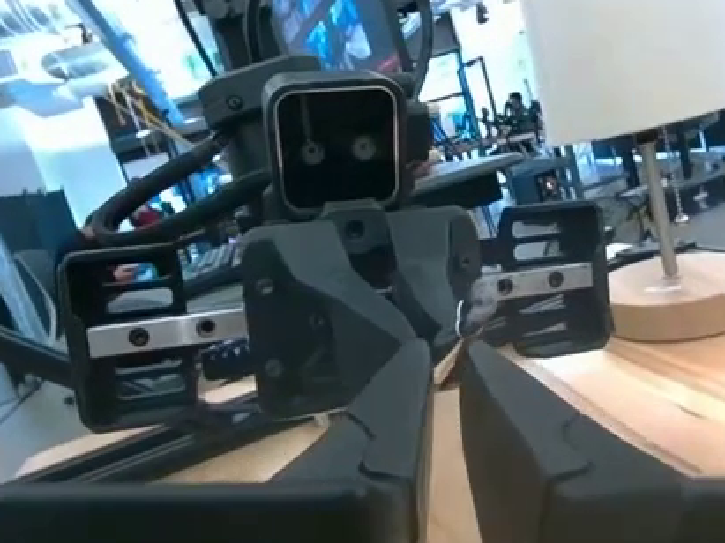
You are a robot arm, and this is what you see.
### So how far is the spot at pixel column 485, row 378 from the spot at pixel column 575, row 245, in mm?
Around 141 mm

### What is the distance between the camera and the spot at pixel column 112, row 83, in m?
Around 4.537 m

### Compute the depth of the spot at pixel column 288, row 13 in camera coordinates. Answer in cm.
Around 105.8 cm

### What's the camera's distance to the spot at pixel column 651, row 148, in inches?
Around 17.8 in

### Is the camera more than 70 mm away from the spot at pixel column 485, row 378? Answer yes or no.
Yes

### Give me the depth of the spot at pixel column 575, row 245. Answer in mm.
Around 212 mm

